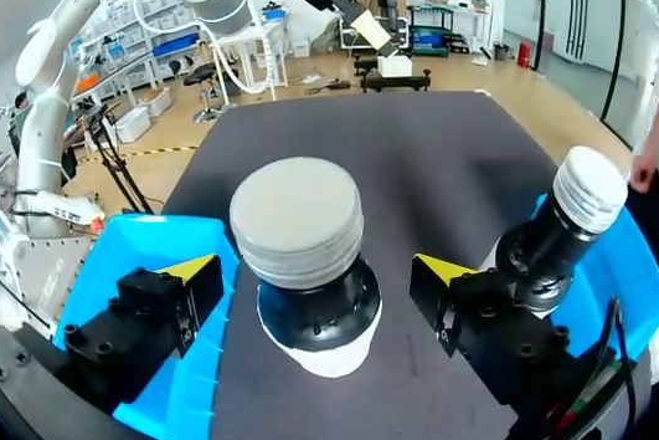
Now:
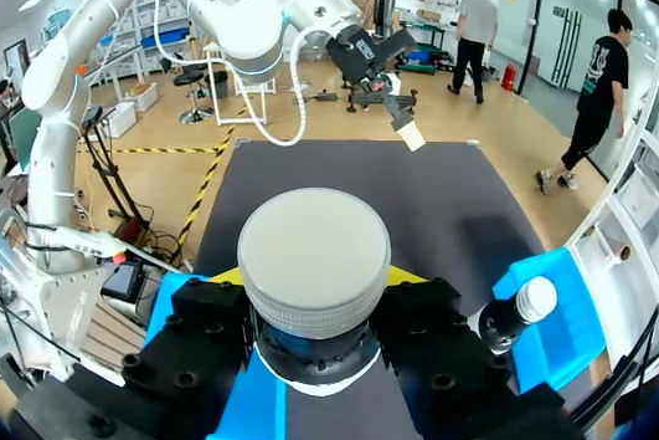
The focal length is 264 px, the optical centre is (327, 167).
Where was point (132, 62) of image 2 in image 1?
[144, 71]
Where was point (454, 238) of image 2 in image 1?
[464, 180]
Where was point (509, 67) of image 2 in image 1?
[523, 44]
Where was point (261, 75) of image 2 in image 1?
[229, 20]
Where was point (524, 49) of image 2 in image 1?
[535, 23]
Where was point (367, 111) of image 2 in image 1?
[380, 93]
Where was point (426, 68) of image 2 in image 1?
[439, 51]
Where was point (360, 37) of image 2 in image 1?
out of view
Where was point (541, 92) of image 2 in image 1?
[558, 68]
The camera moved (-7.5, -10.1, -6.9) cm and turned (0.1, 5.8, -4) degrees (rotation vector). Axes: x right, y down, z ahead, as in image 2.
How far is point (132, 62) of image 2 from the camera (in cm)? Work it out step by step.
Match in image 1: (144, 71)
Lens distortion: too large to triangulate
Depth by eye: about 310.1 cm
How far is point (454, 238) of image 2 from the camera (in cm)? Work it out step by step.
Match in image 1: (464, 180)
Lens distortion: too large to triangulate
Depth by eye: about 44.3 cm
